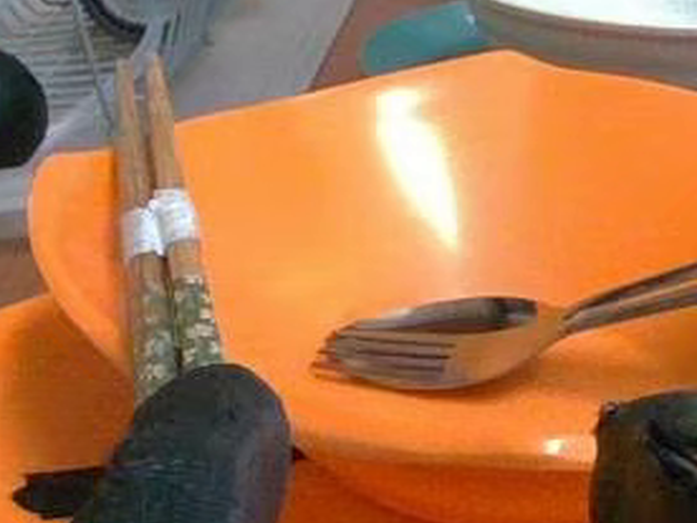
Q1. Estimate depth: the spot at [321, 332]. (Unit: cm) Digits only.
A1. 25.8

Q2. Which object lies further away from the lens, the spot at [556, 145] or the fork at [453, 339]? Don't guess: give "skip" if it isn't shown.
A2. spot at [556, 145]

